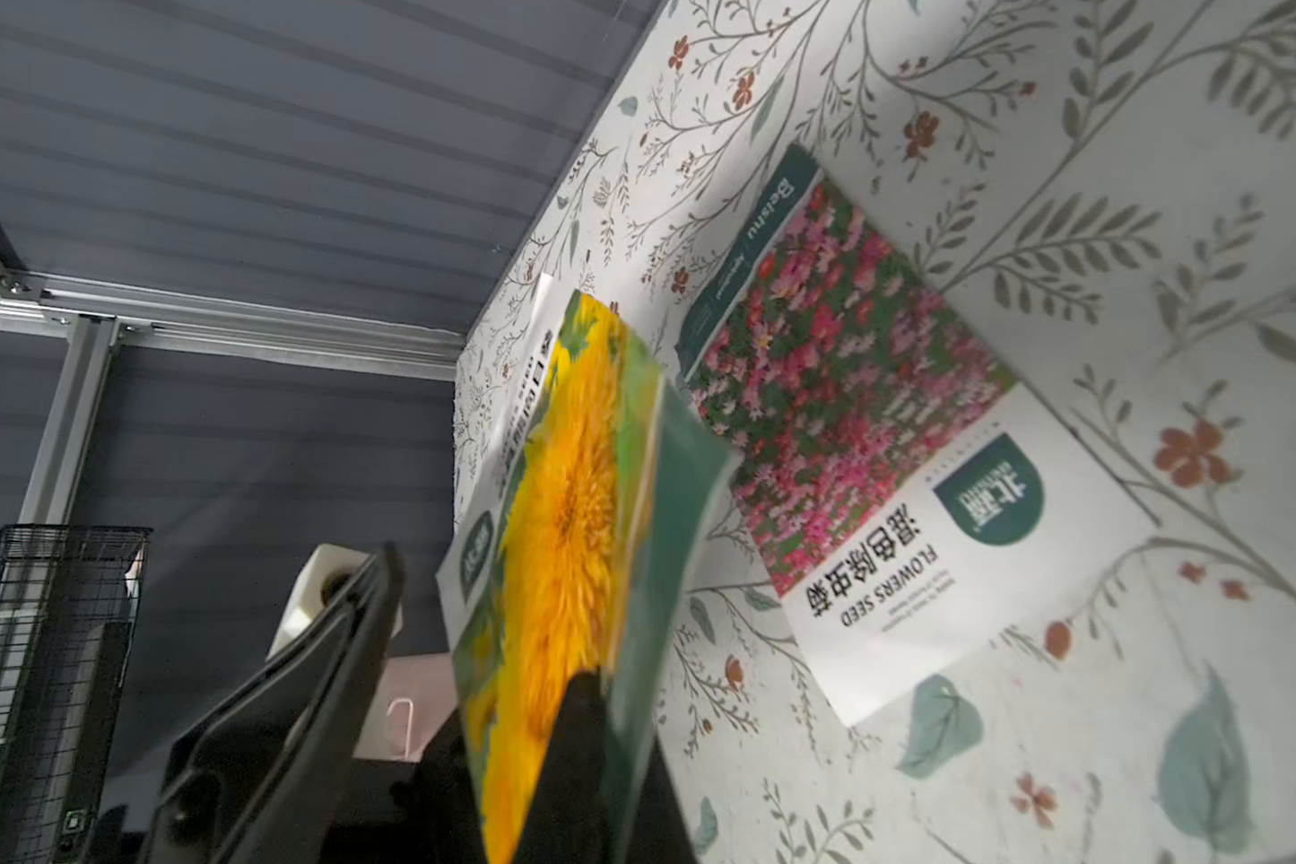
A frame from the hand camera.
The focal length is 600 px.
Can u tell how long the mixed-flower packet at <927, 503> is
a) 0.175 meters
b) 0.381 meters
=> a
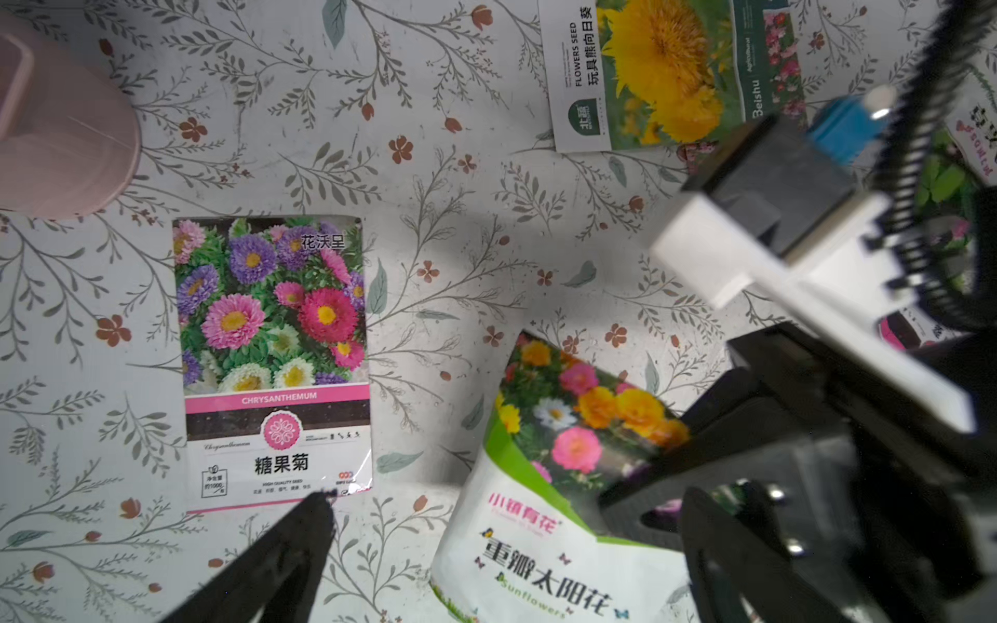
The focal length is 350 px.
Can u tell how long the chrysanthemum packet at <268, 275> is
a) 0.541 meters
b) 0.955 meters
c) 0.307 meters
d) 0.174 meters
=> d
